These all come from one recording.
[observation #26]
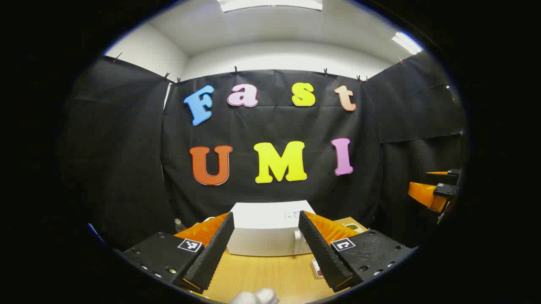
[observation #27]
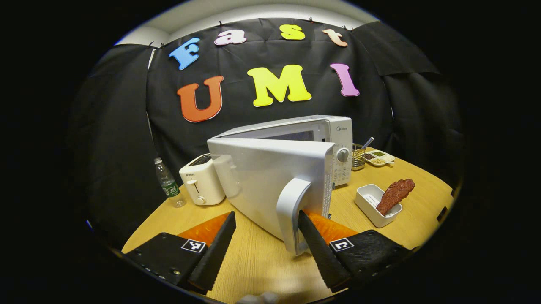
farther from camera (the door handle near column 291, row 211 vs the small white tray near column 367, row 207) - the small white tray
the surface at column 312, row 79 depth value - 0.672 m
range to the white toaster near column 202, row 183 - 0.368 m
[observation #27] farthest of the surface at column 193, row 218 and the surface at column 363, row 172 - the surface at column 363, row 172
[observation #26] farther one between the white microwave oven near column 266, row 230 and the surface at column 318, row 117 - the surface at column 318, row 117
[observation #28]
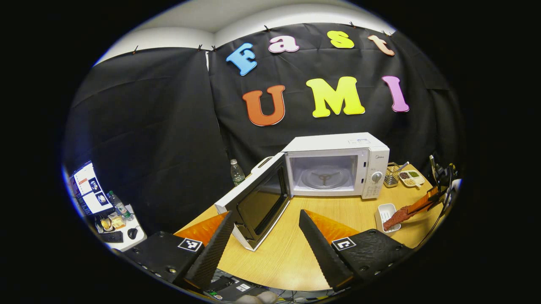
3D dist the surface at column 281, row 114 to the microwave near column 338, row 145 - 0.492 m
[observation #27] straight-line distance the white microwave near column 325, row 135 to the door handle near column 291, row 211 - 0.296 m
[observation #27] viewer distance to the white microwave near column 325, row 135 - 0.350 m
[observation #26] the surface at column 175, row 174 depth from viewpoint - 0.751 m
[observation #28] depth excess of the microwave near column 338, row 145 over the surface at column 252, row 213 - 0.116 m
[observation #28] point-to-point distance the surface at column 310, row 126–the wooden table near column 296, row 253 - 0.752 m
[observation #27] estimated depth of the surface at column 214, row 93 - 0.647 m
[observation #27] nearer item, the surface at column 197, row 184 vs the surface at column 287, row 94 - the surface at column 197, row 184
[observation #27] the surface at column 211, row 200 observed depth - 0.390 m
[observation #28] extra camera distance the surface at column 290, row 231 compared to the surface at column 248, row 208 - 0.065 m
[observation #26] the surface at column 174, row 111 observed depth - 0.786 m
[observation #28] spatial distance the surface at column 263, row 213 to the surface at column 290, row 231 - 0.116 m
